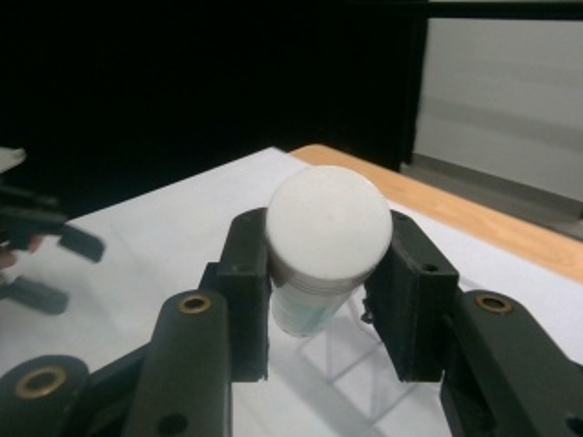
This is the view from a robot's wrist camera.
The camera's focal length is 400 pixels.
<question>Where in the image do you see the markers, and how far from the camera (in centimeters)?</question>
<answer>markers not found</answer>
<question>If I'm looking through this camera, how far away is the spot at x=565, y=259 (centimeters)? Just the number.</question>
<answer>43</answer>
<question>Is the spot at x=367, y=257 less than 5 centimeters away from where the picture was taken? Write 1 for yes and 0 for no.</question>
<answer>0</answer>
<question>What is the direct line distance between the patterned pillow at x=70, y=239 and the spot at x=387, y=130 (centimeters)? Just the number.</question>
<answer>patterned pillow not found</answer>
